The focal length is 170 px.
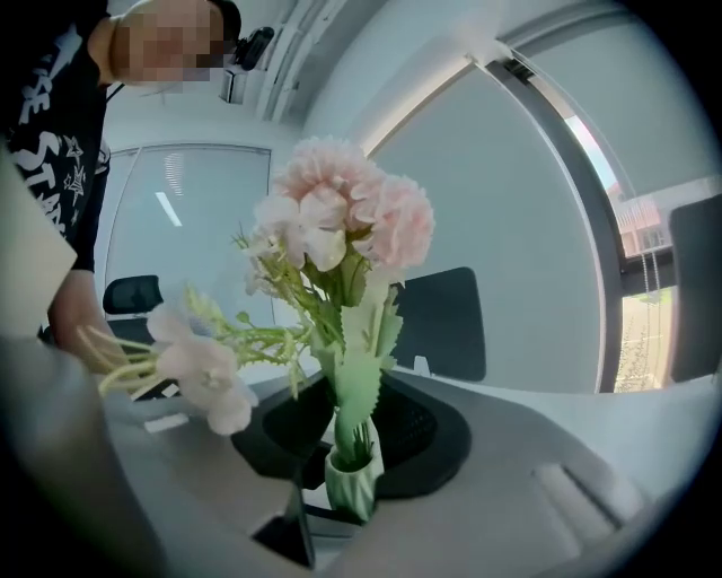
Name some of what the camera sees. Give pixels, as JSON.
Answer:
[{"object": "green stems", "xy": [355, 412]}]

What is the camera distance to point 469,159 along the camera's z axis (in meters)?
0.38

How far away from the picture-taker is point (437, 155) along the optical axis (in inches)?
18.26

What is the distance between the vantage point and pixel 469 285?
0.949ft

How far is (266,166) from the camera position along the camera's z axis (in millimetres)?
1114

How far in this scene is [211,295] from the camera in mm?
827

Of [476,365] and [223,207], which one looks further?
[223,207]

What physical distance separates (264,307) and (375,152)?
107.9 cm

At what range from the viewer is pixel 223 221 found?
0.91 m

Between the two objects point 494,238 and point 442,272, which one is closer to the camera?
point 442,272

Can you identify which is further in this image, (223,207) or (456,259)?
(223,207)

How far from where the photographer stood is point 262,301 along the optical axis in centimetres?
99.2

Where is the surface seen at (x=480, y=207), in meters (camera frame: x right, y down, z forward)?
(0.332, -0.215, 0.387)

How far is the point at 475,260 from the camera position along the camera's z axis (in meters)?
0.42

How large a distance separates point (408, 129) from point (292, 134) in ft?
4.42

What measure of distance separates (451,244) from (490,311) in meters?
0.22

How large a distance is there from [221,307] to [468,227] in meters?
1.24

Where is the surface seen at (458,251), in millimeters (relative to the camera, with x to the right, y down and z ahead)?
(292, -101, 455)
